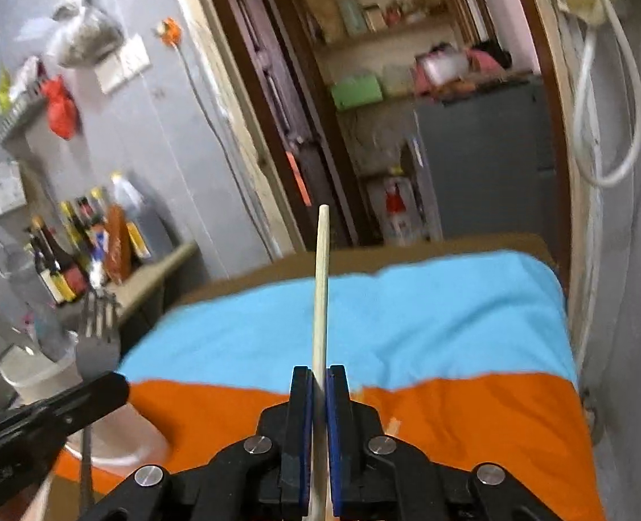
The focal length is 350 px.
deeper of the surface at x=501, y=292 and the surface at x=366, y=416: The surface at x=501, y=292.
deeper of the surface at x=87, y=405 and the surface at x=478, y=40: The surface at x=478, y=40.
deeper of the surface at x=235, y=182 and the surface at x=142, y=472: The surface at x=235, y=182.
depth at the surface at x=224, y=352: 365 mm.
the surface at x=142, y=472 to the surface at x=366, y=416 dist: 63 mm.
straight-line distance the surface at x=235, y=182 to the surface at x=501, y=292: 640 mm.
